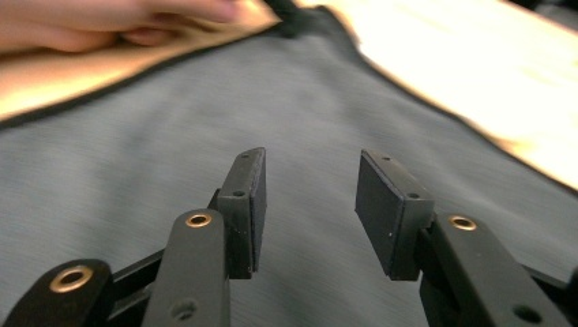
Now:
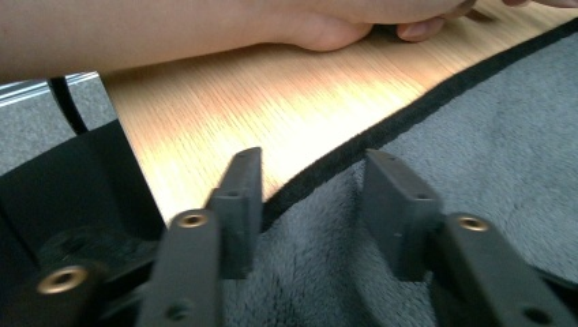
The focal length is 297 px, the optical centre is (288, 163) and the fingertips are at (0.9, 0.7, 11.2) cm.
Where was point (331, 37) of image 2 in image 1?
[63, 41]
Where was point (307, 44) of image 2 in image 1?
[53, 46]
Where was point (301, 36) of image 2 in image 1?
[42, 41]
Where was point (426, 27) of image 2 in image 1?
[149, 33]
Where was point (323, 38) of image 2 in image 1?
[57, 42]
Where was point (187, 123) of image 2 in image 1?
out of view
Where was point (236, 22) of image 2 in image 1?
out of view
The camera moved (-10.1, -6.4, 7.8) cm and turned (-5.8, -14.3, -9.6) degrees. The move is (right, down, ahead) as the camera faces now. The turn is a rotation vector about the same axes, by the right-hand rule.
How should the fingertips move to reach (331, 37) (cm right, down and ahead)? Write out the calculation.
Same point in image 1: (63, 41)
Lens distortion: small
Without the rotation = (63, 41) rotated by (5.8, 14.3, 9.6) degrees = (177, -4)
Disparity in x = 177 - 331 = -154 px
Pixels from centre = 177 - 288 = -111 px
Depth = (focal length · move right - pixels from centre · move ahead) / disparity = (297 · (-10.1) - (-111) · 7.8) / (-154) = (-2999.7 - (-865.8)) / (-154) = -2133.9 / (-154) = 13.9 cm
Right of the camera = (x - centre x) · depth / focal length = (331 - 288) · 13.9 / 297 = 2.0 cm
Down from the camera = (y - centre y) · depth / focal length = (37 - 163) · 13.9 / 297 = -5.9 cm
From the fingertips = (right, down, depth) - fingertips = (2.0, -5.9, 13.9) - (0.9, 0.7, 11.2) = (1.1, -6.6, 2.7) cm
Between the fingers? no
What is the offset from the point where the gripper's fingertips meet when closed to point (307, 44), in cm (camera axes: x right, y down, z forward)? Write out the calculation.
Same point in image 1: (53, 46)
Lens distortion: small
Without the rotation = (53, 46) rotated by (5.8, 14.3, 9.6) degrees = (169, 0)
Disparity in x = 169 - 307 = -138 px
Pixels from centre = 169 - 288 = -119 px
Depth = (focal length · move right - pixels from centre · move ahead) / disparity = (297 · (-10.1) - (-119) · 7.8) / (-138) = (-2999.7 - (-928.2)) / (-138) = -2071.5 / (-138) = 15.0 cm
Right of the camera = (x - centre x) · depth / focal length = (307 - 288) · 15.0 / 297 = 1.0 cm
Down from the camera = (y - centre y) · depth / focal length = (44 - 163) · 15.0 / 297 = -6.0 cm
From the fingertips = (right, down, depth) - fingertips = (1.0, -6.0, 15.0) - (0.9, 0.7, 11.2) = (0.1, -6.7, 3.8) cm
Between the fingers? no
